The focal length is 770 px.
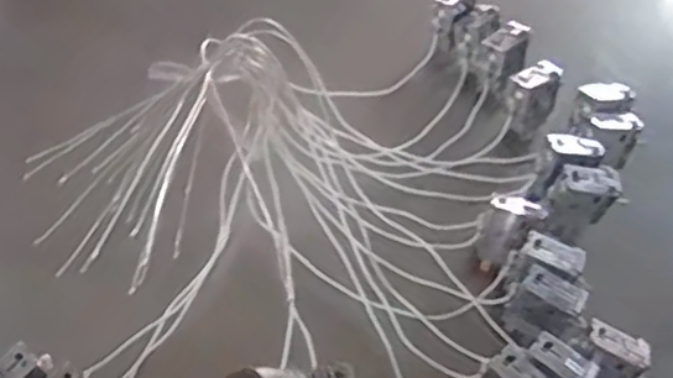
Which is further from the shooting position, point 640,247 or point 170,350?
point 640,247

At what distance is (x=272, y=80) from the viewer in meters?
0.555

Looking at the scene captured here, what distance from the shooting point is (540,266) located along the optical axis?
0.517 metres

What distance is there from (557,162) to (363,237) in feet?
0.500

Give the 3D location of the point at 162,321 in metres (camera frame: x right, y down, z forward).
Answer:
(-0.118, 0.090, 0.508)

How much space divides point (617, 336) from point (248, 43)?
12.28 inches

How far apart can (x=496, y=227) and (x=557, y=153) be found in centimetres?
7.1

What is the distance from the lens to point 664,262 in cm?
65.4

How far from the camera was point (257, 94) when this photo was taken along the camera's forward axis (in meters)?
0.546

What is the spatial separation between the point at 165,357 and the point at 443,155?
0.277 metres

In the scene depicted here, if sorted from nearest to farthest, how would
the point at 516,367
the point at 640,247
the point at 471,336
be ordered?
the point at 516,367 < the point at 471,336 < the point at 640,247

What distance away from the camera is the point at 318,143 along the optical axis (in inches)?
22.41

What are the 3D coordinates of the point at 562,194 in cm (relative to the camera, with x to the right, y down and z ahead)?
(16.2, 0.4, 56.9)

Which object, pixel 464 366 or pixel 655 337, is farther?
pixel 655 337

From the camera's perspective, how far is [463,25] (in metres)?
0.668

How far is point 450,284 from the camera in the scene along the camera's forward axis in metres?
0.556

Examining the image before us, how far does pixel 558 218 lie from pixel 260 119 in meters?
0.237

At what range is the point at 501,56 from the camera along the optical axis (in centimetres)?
64.5

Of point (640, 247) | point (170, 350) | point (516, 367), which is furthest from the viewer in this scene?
point (640, 247)

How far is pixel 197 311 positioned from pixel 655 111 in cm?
43.7

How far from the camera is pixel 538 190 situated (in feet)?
1.927

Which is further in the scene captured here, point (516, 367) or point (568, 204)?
point (568, 204)

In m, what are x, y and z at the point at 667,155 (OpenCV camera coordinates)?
(0.279, -0.028, 0.675)
